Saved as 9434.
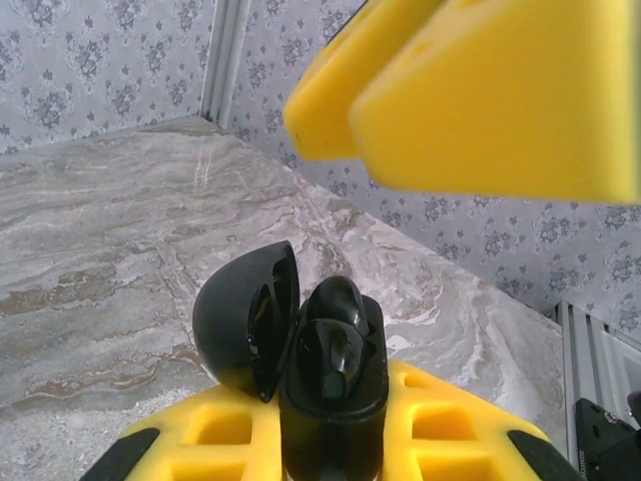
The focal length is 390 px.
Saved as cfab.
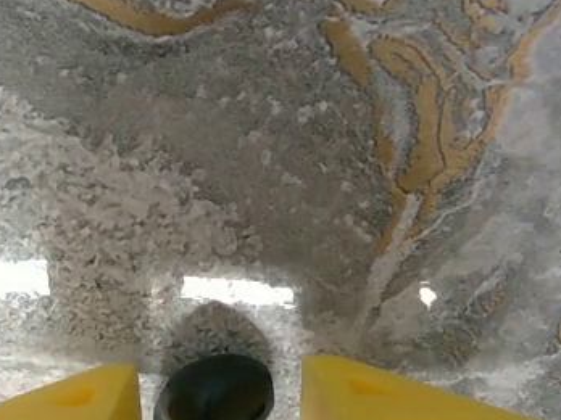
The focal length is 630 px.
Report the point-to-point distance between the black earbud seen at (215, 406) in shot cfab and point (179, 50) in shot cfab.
About 5.1 centimeters.
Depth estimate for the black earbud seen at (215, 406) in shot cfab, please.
I'd say 9.4 centimeters.
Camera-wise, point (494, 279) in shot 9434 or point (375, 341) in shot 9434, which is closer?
Should be point (375, 341) in shot 9434.
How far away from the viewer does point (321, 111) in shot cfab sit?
8.3 centimeters or so.
